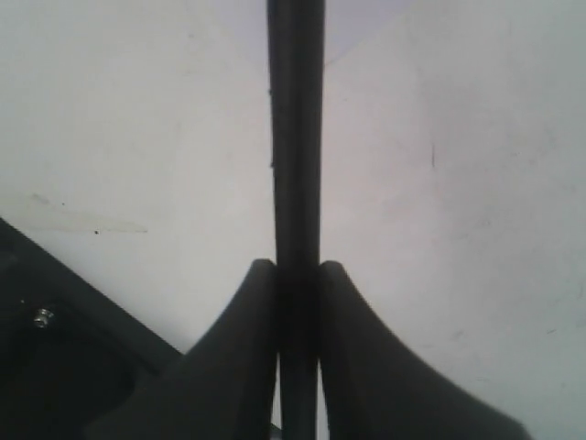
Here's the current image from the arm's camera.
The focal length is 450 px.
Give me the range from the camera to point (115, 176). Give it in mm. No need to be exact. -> 185 mm
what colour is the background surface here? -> It's a pale greyish white.
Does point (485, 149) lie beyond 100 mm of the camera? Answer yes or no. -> yes
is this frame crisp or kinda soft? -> It's fairly soft, with blurry edges on the dark shapes near the bottom.
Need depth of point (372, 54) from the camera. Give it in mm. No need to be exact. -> 145 mm
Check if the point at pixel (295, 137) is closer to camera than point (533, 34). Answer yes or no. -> yes
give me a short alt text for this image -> A long, straight bar seen up close, running from top to bottom over a scuffed surface.
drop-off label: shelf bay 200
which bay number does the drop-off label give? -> The label gives bay 200.
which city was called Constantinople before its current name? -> Istanbul
